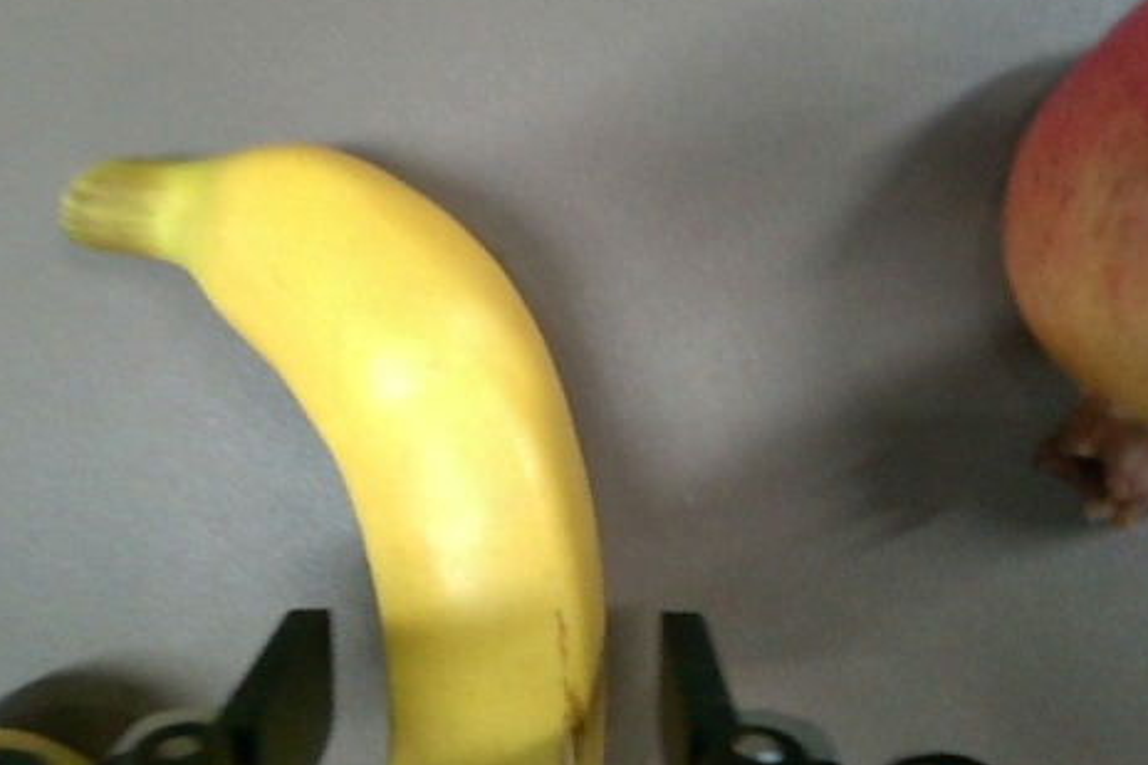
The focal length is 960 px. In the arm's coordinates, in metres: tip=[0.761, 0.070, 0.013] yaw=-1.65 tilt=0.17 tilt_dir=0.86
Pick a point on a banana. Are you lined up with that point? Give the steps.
Banana: at (421, 422)
Spot straight below the gripper: (492, 692)
Error right in the image ≈ -0.004 m
Error up in the image ≈ 0.049 m
Image right, in the arm's axes = (cos(yaw), sin(yaw)) = (cos(-1.65), sin(-1.65)) = (-0.079, -0.997)
Image up, in the arm's axes = (-sin(yaw), cos(yaw)) = (0.997, -0.079)
Move = error right · image right + error up · image up = -0.004 · (-0.079, -0.997) + 0.049 · (0.997, -0.079) = (0.049, 0.000) m
Target = tip + move = (0.761, 0.070) + (0.049, 0.000) = (0.810, 0.070) m
Distance to move = √(0.049² + 0.000²) = 0.049 m
Lined up (within 0.02 m)? 0.049 ≥ 0.02, so no
